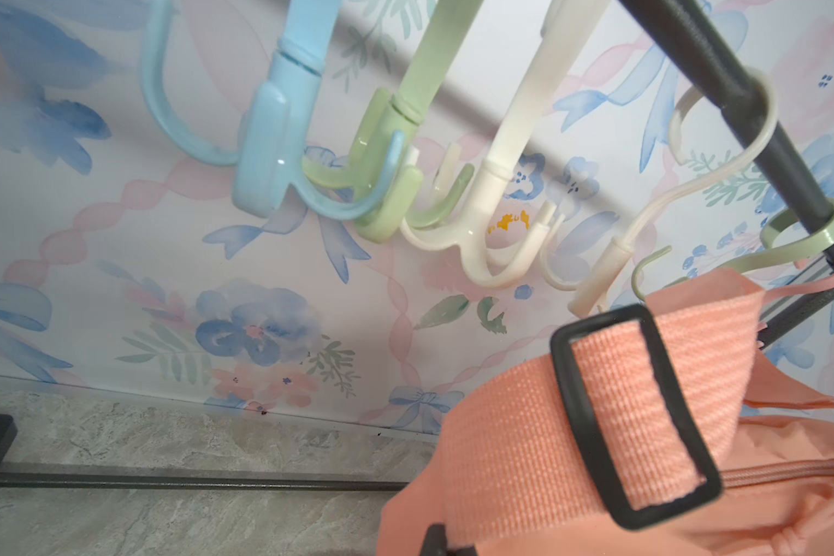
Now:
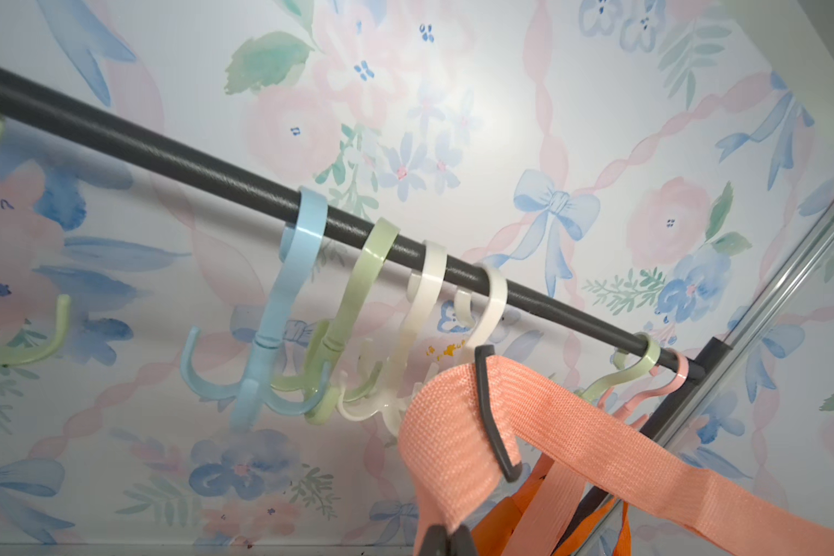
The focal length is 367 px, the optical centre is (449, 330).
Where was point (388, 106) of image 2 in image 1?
out of view
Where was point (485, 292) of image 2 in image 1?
moved
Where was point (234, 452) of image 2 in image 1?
[246, 310]
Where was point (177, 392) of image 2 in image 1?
[175, 225]
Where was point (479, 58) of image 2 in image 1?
out of view
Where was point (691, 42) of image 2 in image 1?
out of view
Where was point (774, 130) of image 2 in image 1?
out of view
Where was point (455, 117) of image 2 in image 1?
out of view
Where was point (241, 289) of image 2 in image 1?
[251, 86]
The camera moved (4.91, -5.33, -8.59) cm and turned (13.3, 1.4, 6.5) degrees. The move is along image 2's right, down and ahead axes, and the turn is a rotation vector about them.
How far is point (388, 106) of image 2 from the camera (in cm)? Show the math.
In image 1: out of view, so can't triangulate
Estimated depth ≈ 39.3 cm
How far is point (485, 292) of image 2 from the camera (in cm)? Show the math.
In image 1: it moved, so can't triangulate
Estimated depth ≈ 25.0 cm
